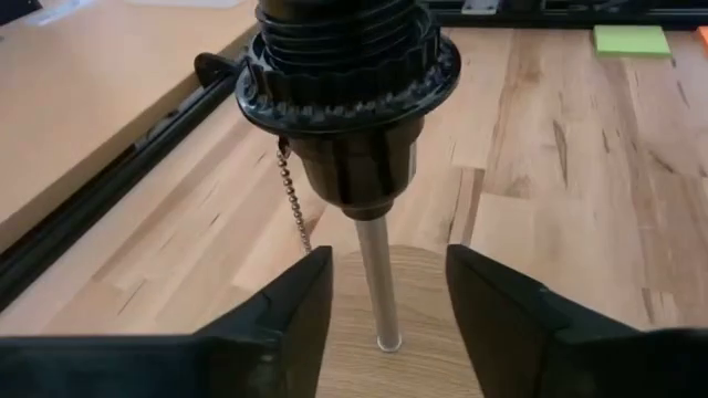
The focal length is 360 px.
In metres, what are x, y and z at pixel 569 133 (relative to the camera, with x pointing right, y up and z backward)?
(0.232, 0.074, -0.388)

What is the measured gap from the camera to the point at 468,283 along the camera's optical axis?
8.6cm

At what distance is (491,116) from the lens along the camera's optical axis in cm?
42.3

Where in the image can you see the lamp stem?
[374, 275]

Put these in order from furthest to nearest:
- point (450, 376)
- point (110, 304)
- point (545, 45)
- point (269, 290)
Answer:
point (545, 45) > point (110, 304) > point (450, 376) > point (269, 290)

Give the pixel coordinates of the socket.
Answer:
(344, 100)

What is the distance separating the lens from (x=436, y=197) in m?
0.343

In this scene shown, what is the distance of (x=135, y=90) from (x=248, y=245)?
0.325m

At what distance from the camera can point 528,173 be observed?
1.161ft

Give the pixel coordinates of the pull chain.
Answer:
(290, 191)

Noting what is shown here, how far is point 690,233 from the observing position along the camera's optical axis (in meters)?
0.287

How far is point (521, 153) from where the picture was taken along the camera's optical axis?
37.4 centimetres

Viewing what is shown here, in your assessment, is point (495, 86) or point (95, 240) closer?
point (95, 240)

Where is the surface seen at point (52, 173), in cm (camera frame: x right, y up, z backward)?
(-32.7, 3.0, -38.0)

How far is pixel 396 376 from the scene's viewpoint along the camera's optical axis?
22.3 cm

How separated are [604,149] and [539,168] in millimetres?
75

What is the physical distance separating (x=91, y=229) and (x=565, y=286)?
438 mm

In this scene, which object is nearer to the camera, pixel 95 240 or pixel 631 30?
pixel 95 240

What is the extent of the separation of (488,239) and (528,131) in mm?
166

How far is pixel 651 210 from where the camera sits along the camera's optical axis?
307 millimetres
